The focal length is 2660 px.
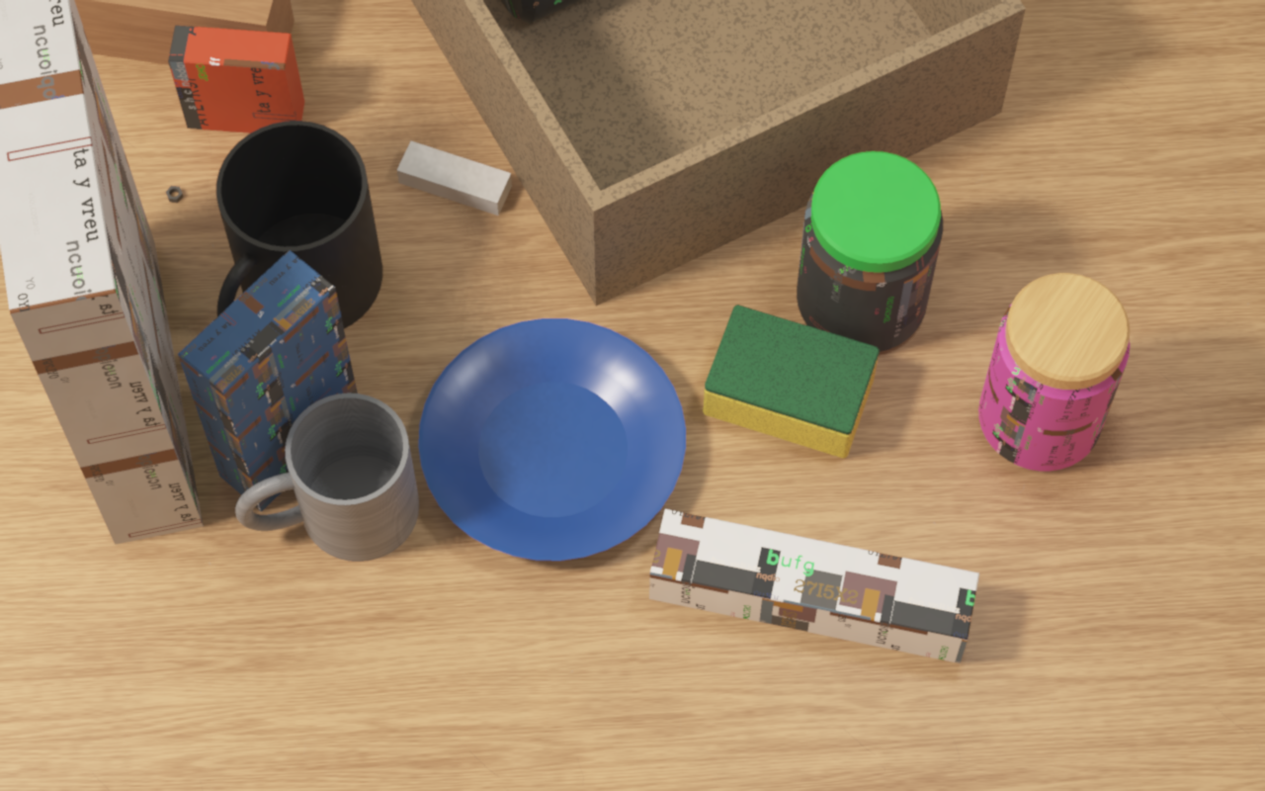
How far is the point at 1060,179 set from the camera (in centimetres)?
171.4

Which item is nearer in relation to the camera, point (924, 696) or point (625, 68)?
point (924, 696)

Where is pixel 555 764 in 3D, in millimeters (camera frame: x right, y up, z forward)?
(-44, -214, 1542)

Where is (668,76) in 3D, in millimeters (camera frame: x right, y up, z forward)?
(24, 209, 1744)

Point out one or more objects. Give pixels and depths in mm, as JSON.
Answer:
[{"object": "box", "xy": [88, 276], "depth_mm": 1341}, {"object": "mug", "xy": [298, 208], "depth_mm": 1690}]

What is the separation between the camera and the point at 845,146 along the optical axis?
5.454 feet

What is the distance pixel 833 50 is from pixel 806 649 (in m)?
0.419

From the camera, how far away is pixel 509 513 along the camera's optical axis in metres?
1.604

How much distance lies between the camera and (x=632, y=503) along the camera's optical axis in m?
1.600

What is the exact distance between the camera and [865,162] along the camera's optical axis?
1581mm

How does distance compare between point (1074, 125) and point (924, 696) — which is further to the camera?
point (1074, 125)

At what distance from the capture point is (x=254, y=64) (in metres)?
1.656

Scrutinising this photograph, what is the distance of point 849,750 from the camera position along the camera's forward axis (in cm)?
154.6

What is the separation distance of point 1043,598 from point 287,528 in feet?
1.497

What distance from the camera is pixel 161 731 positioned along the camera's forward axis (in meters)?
1.551

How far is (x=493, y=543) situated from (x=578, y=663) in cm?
8.8

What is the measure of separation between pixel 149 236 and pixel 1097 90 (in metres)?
0.620
